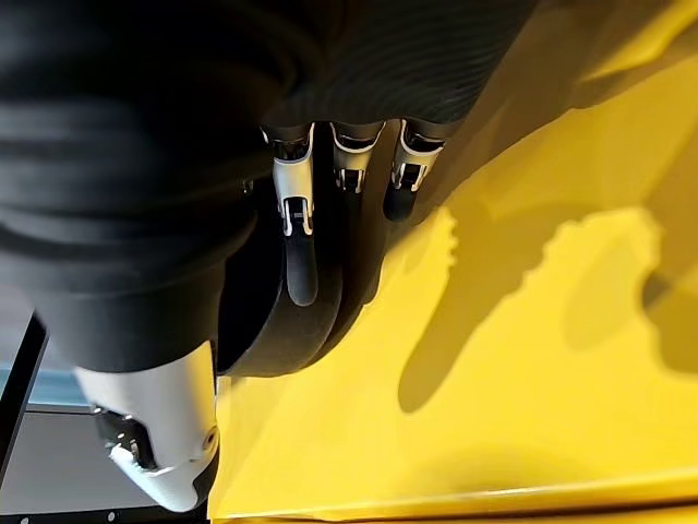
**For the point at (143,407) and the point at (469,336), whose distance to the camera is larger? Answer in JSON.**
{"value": "point at (469,336)"}

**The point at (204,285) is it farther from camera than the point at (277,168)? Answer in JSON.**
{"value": false}

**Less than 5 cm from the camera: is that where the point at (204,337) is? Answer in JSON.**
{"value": false}

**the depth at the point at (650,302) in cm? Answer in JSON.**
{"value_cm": 8.6}

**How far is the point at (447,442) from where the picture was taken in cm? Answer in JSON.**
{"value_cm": 12.7}

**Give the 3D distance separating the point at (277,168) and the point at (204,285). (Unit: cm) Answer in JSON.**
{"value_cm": 8.1}

